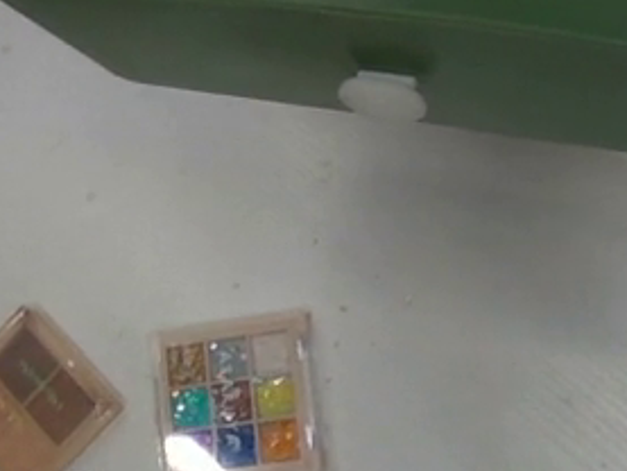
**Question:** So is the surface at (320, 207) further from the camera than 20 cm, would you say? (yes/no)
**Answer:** yes

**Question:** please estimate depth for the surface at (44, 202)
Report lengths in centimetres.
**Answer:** 43.4

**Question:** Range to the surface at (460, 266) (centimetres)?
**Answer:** 37.6

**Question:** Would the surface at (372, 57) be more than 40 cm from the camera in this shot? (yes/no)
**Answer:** no

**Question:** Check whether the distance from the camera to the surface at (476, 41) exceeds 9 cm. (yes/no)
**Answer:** yes

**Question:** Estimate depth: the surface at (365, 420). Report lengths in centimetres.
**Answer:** 36.8

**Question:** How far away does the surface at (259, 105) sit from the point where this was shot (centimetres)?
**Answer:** 42.0

